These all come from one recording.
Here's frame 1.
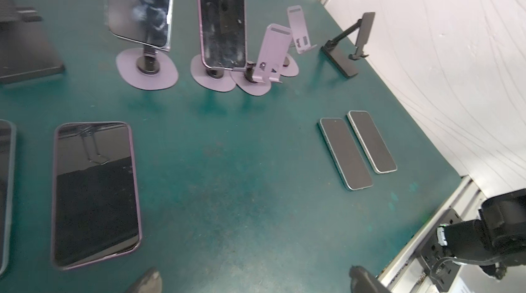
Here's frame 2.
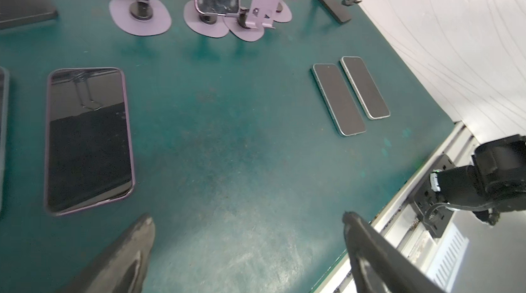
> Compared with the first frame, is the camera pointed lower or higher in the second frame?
lower
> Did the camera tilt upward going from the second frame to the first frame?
yes
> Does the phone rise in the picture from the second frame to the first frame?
no
